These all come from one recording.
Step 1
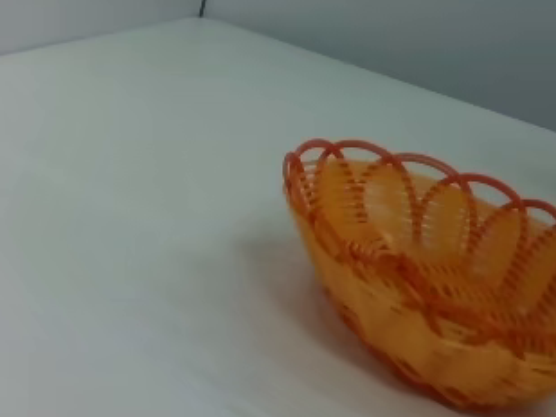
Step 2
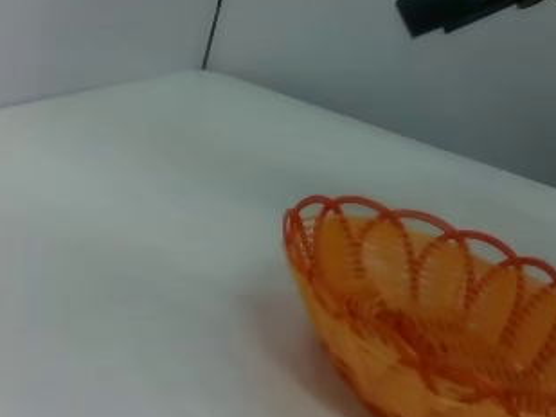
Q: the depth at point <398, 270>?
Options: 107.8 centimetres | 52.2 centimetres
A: 52.2 centimetres
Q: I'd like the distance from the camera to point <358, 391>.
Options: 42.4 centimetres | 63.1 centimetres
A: 42.4 centimetres
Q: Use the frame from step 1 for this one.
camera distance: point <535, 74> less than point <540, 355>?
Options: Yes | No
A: No
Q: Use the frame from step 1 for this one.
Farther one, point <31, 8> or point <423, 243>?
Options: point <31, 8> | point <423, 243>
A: point <31, 8>
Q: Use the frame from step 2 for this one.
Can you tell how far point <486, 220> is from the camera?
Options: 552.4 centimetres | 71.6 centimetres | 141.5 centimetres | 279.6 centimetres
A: 71.6 centimetres
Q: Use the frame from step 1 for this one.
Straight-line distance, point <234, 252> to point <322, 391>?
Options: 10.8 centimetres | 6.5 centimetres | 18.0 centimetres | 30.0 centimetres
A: 10.8 centimetres
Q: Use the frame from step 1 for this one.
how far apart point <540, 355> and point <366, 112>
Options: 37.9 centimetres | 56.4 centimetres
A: 37.9 centimetres
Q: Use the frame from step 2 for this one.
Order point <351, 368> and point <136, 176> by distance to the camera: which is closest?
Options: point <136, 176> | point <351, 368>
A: point <351, 368>
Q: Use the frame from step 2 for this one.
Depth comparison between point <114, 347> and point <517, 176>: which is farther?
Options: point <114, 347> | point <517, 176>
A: point <517, 176>
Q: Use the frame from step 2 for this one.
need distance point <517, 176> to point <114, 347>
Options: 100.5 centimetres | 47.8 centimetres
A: 47.8 centimetres
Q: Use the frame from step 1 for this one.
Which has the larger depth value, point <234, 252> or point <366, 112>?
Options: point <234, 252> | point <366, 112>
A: point <366, 112>
